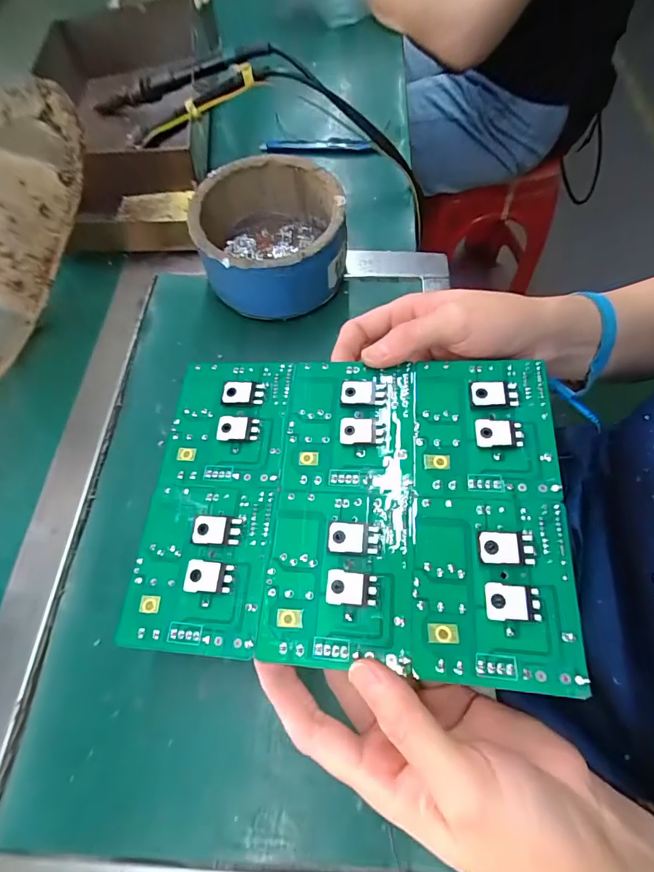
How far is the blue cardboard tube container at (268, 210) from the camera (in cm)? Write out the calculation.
Endpoints: (266, 155), (266, 320)
Real size ≈ 13.8 cm
Apparent size = 320 - 155 = 165 px
Focal length ≈ 430 px
Distance = focal length * real size / apparent size = 430 * 13.8 / 165 = 36.0 cm
